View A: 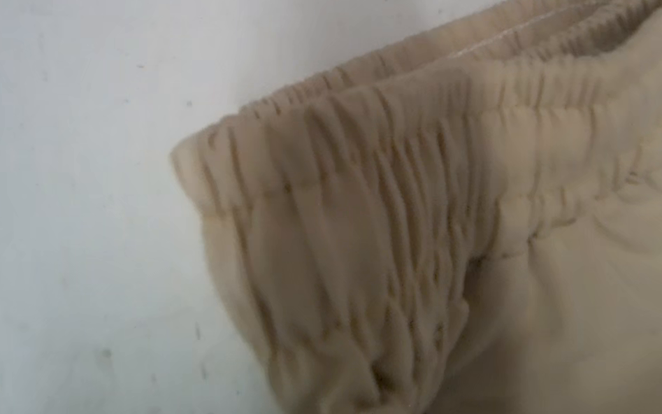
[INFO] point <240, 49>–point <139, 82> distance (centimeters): 2.4
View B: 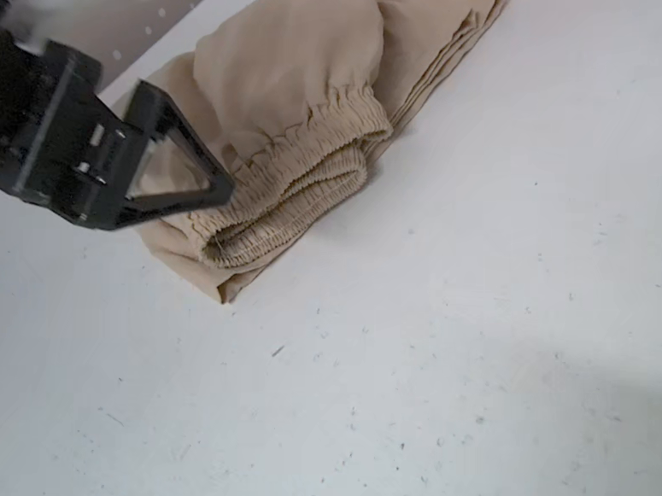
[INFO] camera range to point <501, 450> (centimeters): 26.2
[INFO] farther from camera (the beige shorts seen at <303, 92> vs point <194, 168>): beige shorts seen at <303, 92>
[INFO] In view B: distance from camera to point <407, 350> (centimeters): 32.1
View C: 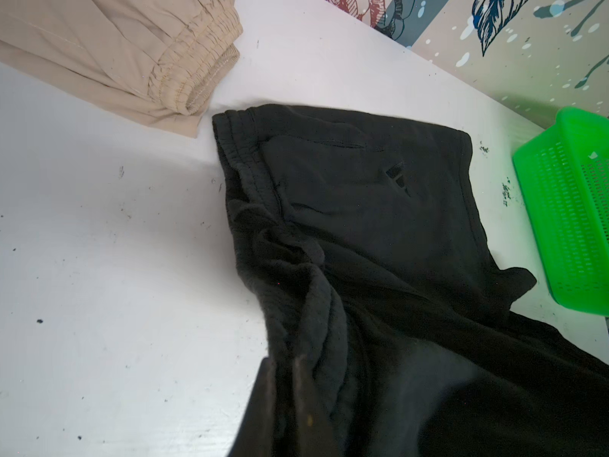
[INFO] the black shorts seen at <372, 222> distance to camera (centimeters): 34.9
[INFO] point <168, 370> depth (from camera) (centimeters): 22.7
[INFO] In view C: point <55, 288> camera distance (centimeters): 20.0
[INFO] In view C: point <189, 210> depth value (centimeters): 26.4
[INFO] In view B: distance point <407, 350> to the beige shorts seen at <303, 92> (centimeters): 23.5
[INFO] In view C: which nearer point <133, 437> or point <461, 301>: point <133, 437>
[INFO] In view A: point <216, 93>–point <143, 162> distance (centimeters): 2.1
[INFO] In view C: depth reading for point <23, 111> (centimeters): 21.4
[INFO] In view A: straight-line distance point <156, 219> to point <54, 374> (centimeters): 3.0
